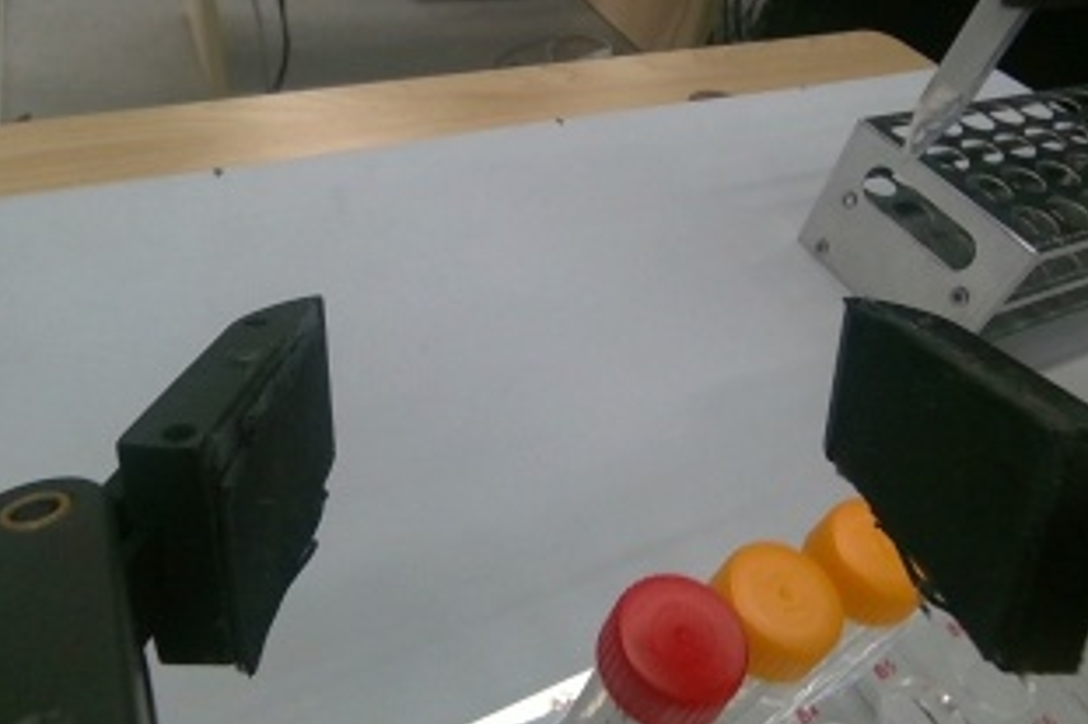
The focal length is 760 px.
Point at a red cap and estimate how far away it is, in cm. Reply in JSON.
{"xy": [669, 641], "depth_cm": 11.1}
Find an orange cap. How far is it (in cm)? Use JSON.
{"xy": [778, 592], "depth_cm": 12.5}
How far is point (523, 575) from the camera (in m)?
0.25
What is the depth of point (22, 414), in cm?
26.9
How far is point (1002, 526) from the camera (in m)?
0.07
